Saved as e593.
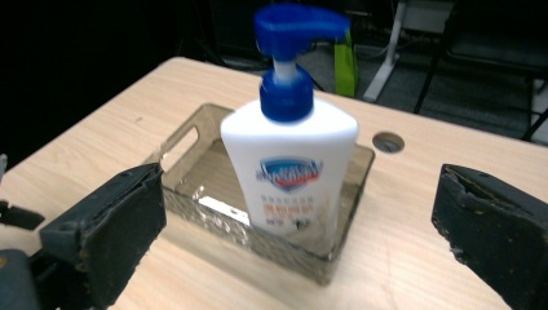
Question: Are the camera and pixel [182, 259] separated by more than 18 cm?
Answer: yes

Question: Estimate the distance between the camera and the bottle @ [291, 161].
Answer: 20.2 cm

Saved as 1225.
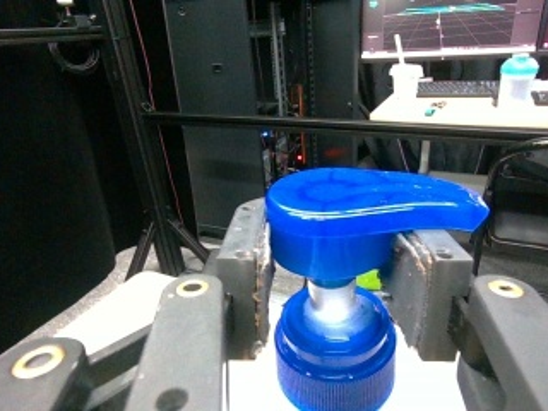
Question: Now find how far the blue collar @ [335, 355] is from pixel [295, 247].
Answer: 2.8 cm

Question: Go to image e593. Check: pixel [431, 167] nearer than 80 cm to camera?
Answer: yes

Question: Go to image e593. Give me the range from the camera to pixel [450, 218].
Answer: 8.2 cm

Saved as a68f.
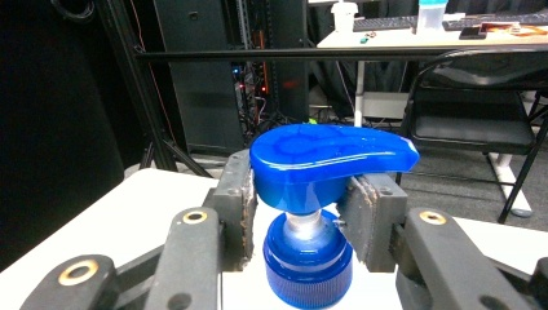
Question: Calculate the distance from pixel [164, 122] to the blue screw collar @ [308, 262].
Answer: 159.1 cm

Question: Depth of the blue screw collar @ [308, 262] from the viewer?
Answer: 9.1 cm

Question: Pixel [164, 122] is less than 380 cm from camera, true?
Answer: yes

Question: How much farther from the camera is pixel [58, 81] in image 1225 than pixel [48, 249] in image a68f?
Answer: 82.4 cm

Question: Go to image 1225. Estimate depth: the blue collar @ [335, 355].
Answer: 8.9 cm

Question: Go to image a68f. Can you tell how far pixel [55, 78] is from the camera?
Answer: 112.8 cm

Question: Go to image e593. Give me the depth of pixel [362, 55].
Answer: 189.2 cm

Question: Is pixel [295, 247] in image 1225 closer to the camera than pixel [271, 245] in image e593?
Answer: yes

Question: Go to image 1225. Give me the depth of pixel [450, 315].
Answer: 7.3 cm

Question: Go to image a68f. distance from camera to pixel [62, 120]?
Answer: 118.5 cm

